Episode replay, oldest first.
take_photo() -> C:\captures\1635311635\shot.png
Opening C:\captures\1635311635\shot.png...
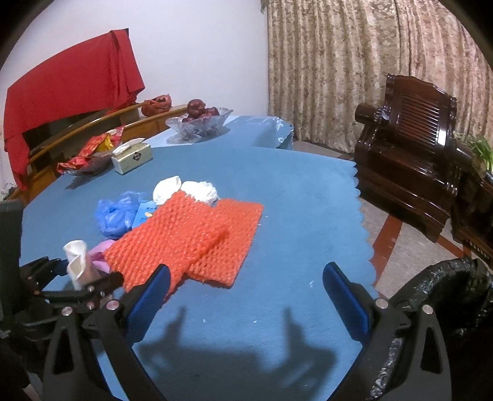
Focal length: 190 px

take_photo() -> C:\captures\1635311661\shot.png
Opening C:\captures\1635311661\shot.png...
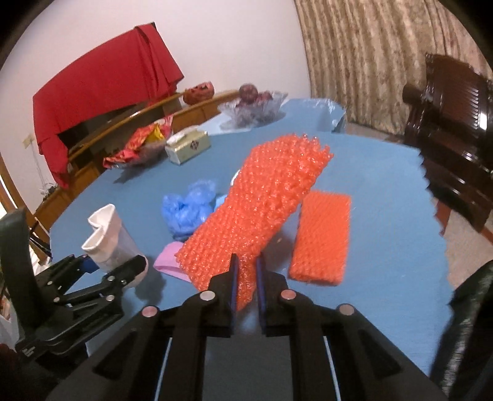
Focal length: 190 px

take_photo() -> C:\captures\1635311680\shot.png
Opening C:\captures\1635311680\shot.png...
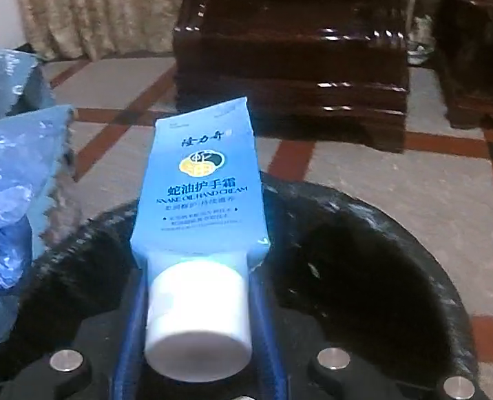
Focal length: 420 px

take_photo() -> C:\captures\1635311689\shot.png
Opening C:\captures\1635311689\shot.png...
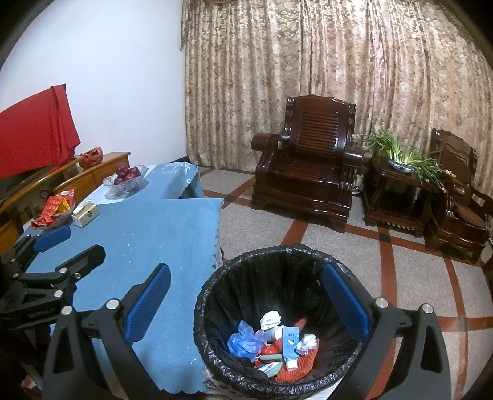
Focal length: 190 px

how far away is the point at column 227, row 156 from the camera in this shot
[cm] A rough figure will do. Approximately 249 centimetres.
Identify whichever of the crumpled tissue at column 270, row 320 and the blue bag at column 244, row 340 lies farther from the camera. The crumpled tissue is further away.
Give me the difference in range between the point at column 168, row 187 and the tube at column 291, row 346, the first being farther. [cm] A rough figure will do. I'd say 51 centimetres.
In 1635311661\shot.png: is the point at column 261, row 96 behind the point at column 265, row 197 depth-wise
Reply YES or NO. YES.
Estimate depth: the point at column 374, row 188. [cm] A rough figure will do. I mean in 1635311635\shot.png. It's 101 centimetres away.
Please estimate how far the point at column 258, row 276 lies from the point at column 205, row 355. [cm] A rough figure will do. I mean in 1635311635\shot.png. roughly 10 centimetres
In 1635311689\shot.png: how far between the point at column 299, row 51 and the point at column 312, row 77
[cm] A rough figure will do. Approximately 35 centimetres.
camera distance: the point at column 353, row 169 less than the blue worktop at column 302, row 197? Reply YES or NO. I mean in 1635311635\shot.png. NO.
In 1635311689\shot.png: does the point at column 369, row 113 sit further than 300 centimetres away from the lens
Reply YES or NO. NO.
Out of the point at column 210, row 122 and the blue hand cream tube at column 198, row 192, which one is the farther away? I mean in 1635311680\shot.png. The point at column 210, row 122 is deeper.
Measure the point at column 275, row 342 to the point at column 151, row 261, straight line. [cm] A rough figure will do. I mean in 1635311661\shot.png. It comes to 21 centimetres.
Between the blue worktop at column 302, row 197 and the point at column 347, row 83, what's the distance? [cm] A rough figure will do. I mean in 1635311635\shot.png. Looks like 196 centimetres.
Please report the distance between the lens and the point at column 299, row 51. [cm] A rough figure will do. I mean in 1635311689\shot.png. Its depth is about 140 centimetres.
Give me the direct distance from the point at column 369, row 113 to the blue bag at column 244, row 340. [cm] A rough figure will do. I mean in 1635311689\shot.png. The distance is about 202 centimetres.
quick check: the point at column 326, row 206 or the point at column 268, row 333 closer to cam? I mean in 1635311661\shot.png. The point at column 268, row 333, it seems.
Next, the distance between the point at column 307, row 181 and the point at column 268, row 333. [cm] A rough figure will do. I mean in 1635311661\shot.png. Best guess: 10 centimetres.
